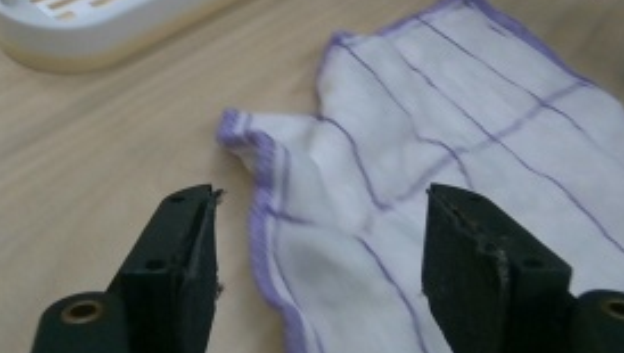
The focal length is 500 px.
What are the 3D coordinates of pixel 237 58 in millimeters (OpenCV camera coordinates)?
(-37, -59, 246)

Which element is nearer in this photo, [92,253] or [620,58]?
[92,253]

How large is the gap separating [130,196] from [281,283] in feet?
0.22

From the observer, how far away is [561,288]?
73mm

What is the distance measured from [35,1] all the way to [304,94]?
0.13 m

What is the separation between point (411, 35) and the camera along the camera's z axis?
0.949 ft

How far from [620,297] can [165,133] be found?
175 millimetres

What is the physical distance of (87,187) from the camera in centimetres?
18.2

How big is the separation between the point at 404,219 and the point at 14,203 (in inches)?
5.88

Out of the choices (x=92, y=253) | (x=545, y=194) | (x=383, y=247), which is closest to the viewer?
(x=92, y=253)

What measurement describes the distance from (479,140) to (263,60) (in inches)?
4.49

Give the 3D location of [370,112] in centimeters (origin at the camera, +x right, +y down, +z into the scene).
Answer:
(2.7, -3.0, 23.9)

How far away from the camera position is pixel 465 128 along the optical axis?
0.25 m

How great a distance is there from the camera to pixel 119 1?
0.701 feet

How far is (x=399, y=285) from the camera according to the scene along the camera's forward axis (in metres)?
0.19

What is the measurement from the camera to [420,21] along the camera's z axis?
300 mm

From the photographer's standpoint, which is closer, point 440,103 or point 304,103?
point 304,103

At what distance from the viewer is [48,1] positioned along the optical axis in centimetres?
22.3

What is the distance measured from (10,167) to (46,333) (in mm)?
145

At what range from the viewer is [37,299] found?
0.15 meters

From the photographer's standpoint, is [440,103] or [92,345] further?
[440,103]

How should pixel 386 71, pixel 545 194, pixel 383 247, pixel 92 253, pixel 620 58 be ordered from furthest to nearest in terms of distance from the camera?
pixel 620 58
pixel 386 71
pixel 545 194
pixel 383 247
pixel 92 253

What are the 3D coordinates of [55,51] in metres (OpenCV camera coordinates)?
(-0.109, -0.053, 0.204)
